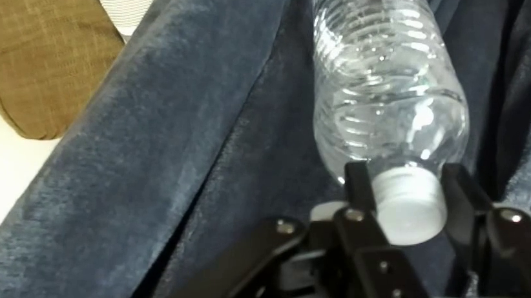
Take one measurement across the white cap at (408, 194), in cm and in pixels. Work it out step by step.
Actual span ≈ 2.7 cm
Edges: (404, 167), (416, 244)
Span in the image = sqrt((416 - 404)^2 + (244 - 167)^2) = 78 px
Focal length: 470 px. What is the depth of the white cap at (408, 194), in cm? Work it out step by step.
Depth = focal length * actual span / span in the image = 470 * 2.7 / 78 = 16.3 cm
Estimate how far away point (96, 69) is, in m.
1.112
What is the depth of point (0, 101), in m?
1.060
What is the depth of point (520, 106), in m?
0.319
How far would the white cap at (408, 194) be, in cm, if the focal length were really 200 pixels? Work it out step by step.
Depth = focal length * actual span / span in the image = 200 * 2.7 / 78 = 6.9 cm
